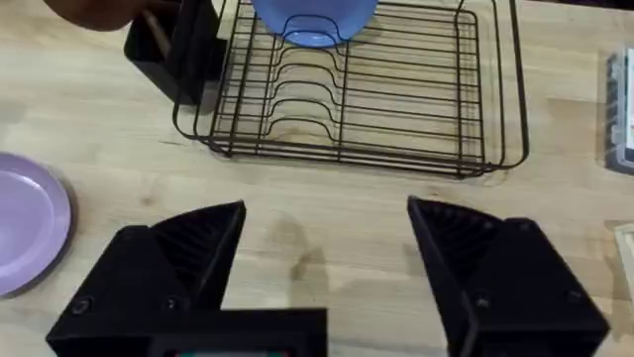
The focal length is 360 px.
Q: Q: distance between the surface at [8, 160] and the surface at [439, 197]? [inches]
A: 21.7in.
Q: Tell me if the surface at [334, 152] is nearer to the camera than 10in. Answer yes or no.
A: No.
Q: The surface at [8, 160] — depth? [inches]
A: 17.8in.
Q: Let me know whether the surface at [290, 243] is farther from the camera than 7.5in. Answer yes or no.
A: Yes.
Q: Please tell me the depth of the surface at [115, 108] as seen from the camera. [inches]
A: 20.2in.
